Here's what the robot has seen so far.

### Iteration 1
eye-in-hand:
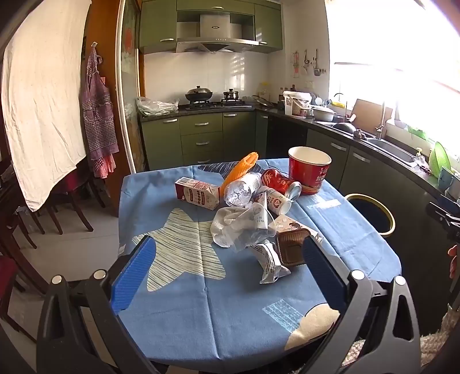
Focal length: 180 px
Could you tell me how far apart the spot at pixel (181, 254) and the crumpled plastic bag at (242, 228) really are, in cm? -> Approximately 13.1 cm.
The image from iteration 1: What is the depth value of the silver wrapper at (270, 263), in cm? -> Approximately 25.5 cm.

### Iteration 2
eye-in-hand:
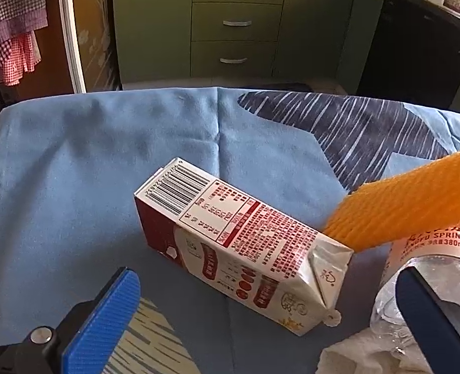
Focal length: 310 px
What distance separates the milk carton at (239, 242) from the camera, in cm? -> Approximately 14.2 cm.
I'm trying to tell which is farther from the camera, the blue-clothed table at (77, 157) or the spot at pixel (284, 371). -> The blue-clothed table at (77, 157).
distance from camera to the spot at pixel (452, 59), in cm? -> Approximately 81.7 cm.
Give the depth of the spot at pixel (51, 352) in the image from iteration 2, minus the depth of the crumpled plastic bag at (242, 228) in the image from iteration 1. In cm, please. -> -28.6 cm.

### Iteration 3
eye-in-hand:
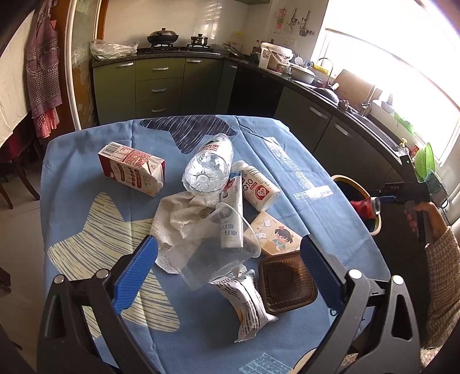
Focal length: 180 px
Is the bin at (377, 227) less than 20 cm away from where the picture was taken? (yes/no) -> No.
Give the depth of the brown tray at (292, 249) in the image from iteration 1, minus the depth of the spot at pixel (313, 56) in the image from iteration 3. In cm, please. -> -85.1 cm.
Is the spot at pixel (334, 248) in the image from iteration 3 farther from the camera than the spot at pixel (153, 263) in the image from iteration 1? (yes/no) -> No.
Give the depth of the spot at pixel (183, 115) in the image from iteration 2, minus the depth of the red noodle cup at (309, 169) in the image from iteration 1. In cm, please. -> -16.7 cm.
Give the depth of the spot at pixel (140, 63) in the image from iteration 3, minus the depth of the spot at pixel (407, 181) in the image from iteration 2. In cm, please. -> 97.0 cm.
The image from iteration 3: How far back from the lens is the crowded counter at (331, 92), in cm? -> Approximately 89.9 cm.
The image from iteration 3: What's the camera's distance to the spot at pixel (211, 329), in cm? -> Approximately 15.0 cm.
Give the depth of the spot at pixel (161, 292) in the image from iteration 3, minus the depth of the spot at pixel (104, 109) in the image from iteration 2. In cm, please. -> -10.2 cm.
